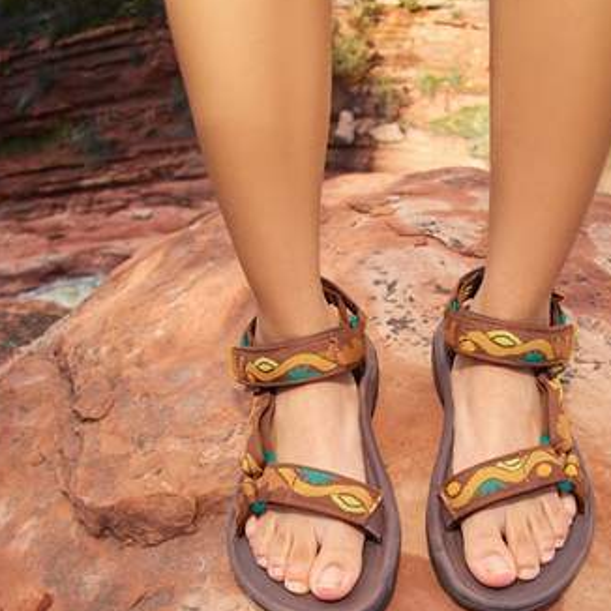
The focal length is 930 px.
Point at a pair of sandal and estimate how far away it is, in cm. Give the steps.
Position in the image: (377, 484)
Opposite edges: (235, 503), (568, 432)
Size in the image = sqrt((568 - 235)^2 + (503 - 432)^2) = 340 px
Physical size ≈ 20.9 cm
Distance from the camera = focal length * physical size / size in the image = 930 * 20.9 / 340 = 57.2 cm
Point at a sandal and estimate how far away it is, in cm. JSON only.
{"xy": [313, 482], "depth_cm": 55.6}
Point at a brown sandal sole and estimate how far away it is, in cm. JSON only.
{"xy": [452, 533], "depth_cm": 56.8}
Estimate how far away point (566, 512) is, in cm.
57.9
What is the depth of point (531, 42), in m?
0.50
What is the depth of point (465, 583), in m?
0.55
